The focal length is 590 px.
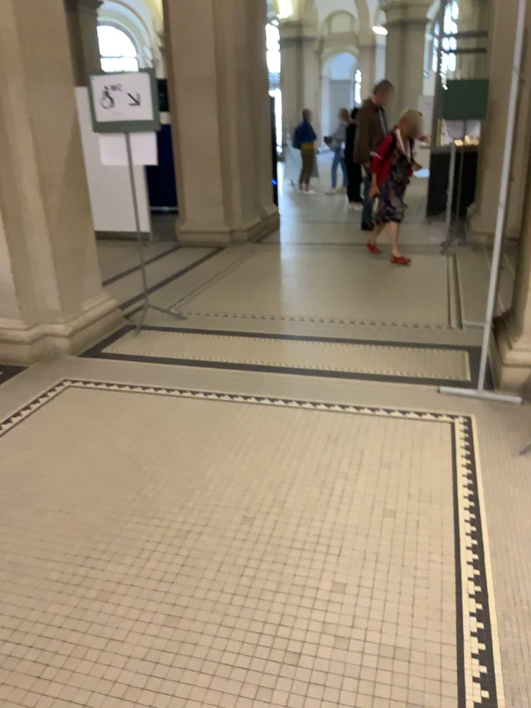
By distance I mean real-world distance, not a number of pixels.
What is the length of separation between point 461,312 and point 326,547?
2875 mm

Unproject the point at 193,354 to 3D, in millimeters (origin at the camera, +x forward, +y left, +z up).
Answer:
(4047, 497, -14)

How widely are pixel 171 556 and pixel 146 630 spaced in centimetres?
34

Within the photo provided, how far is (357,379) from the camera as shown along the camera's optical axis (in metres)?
3.59

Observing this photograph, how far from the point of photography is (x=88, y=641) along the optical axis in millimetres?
1797

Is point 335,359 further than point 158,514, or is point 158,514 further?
point 335,359

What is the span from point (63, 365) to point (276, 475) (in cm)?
195

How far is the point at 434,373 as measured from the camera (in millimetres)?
3621

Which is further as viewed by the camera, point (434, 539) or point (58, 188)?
point (58, 188)

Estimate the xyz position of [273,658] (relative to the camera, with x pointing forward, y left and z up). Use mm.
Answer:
(1719, -21, -885)

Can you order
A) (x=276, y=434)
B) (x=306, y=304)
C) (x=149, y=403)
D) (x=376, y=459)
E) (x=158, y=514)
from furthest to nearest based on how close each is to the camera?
1. (x=306, y=304)
2. (x=149, y=403)
3. (x=276, y=434)
4. (x=376, y=459)
5. (x=158, y=514)

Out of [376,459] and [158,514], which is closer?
[158,514]

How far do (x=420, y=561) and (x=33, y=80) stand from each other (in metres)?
3.51

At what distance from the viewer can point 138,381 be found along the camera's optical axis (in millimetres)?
3629

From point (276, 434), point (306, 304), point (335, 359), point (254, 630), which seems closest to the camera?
point (254, 630)

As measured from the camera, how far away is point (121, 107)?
13.6ft

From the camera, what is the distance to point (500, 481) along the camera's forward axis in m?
2.50

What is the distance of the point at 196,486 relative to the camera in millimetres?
2545

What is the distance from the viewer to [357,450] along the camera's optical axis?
110 inches

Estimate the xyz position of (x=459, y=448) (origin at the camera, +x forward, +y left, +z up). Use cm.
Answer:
(277, -90, -45)

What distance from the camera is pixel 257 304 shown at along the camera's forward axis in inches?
195

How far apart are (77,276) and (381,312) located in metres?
2.29

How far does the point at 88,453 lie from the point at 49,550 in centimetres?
69
